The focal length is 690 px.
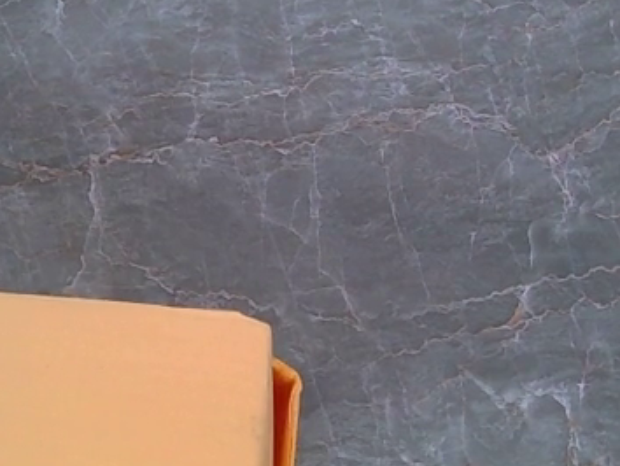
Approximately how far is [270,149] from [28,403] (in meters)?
0.145

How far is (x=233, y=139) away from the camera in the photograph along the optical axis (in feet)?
0.722

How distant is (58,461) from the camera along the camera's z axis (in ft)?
0.265

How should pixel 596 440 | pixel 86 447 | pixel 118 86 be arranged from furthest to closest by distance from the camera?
pixel 118 86
pixel 596 440
pixel 86 447

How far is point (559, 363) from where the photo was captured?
0.207 m

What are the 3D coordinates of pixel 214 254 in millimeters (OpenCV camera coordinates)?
(-30, 7, 211)

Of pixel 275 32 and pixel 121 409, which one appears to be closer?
pixel 121 409

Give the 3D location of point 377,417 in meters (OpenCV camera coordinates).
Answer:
(0.020, 0.055, 0.201)

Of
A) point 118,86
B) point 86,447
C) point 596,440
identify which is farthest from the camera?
point 118,86

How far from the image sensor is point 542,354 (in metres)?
0.208

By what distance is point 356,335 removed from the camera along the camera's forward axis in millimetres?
207

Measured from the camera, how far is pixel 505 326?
20.9 centimetres

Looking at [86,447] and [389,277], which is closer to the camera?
[86,447]

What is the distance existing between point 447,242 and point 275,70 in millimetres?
78

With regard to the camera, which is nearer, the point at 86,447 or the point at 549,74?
the point at 86,447

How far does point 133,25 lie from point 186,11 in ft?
0.059

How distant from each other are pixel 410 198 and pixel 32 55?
0.133 m

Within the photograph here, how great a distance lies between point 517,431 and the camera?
202mm

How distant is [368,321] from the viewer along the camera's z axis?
0.208 m

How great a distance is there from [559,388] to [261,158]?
114 mm

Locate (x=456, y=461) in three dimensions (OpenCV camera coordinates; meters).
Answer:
(0.043, 0.067, 0.199)

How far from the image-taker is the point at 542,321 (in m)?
0.210

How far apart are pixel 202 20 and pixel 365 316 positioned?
11.1 cm
